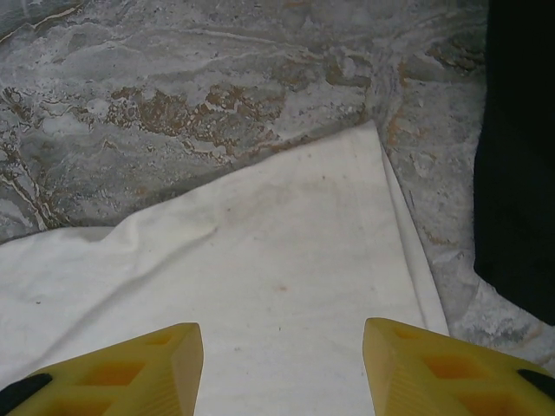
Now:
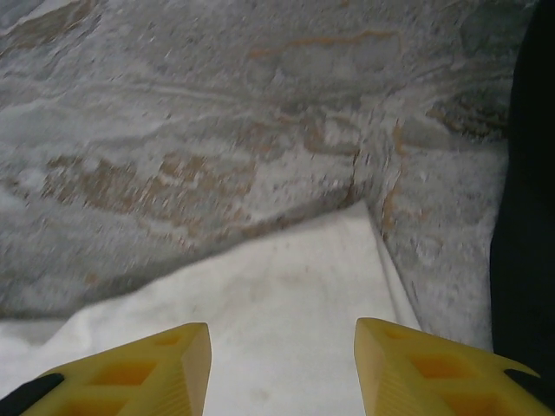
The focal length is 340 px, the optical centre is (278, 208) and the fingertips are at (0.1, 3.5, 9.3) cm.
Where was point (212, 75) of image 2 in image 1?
[254, 22]
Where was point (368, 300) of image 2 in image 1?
[373, 203]
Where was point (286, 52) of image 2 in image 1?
[314, 3]
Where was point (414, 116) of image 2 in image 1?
[416, 54]
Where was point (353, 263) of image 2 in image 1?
[362, 171]
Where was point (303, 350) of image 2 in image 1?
[317, 247]
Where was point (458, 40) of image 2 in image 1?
out of view
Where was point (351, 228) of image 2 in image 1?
[362, 139]
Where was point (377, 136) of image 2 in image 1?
[385, 71]
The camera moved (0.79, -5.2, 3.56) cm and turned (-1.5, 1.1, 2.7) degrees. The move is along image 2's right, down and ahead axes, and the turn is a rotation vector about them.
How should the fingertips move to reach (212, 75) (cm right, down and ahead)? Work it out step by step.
Match in image 1: (254, 22)
Lens distortion: small
With the camera's turn undone = (254, 22) rotated by (1.5, -1.1, -2.7) degrees = (238, 11)
Parallax in y = 11 - 75 = -64 px
Pixels from centre = 11 - 208 = -197 px
Depth = (focal length · move down - pixels from centre · move ahead) / parallax = (340 · (-5.2) - (-197) · 3.56) / (-64) = (-1768 - (-701.32)) / (-64) = -1066.68 / (-64) = 16.7 cm
Right of the camera = (x - centre x) · depth / focal length = (212 - 278) · 16.7 / 340 = -3.2 cm
Down from the camera = (y - centre y) · depth / focal length = (75 - 208) · 16.7 / 340 = -6.5 cm
From the fingertips = (right, down, depth) - fingertips = (-3.2, -6.5, 16.7) - (0.1, 3.5, 9.3) = (-3.3, -10.0, 7.4) cm
Between the fingers? no
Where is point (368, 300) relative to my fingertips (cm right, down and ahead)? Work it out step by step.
Match in image 1: (373, 203)
Lens distortion: small
With the camera's turn undone = (373, 203) rotated by (1.5, -1.1, -2.7) degrees = (366, 190)
Parallax in y = 190 - 300 = -110 px
Pixels from centre = 190 - 208 = -18 px
Depth = (focal length · move down - pixels from centre · move ahead) / parallax = (340 · (-5.2) - (-18) · 3.56) / (-110) = (-1768 - (-64.08)) / (-110) = -1703.92 / (-110) = 15.5 cm
Right of the camera = (x - centre x) · depth / focal length = (368 - 278) · 15.5 / 340 = 4.1 cm
Down from the camera = (y - centre y) · depth / focal length = (300 - 208) · 15.5 / 340 = 4.2 cm
From the fingertips = (right, down, depth) - fingertips = (4.1, 4.2, 15.5) - (0.1, 3.5, 9.3) = (4.0, 0.7, 6.2) cm
Between the fingers? no
